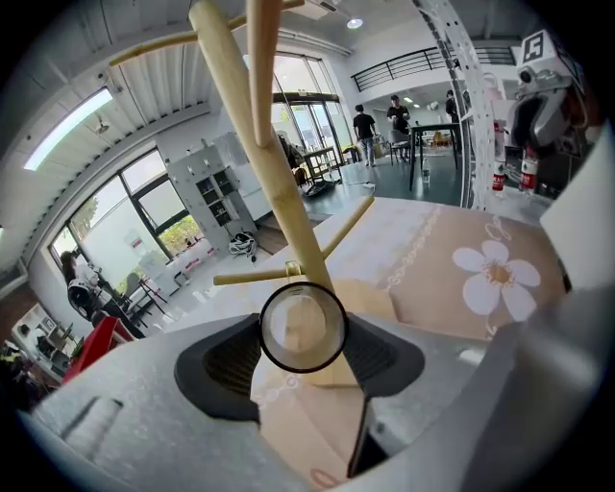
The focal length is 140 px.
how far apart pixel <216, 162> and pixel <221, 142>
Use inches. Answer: Around 15.9 in.
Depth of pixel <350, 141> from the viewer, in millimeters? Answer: 4885 mm.
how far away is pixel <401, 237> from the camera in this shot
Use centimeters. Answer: Approximately 27.5 cm.
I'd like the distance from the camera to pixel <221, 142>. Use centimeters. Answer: Looks like 206.7 cm.
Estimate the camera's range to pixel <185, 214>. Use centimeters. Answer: Somewhere near 250.2 cm.
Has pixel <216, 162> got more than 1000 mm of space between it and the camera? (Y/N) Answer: Y
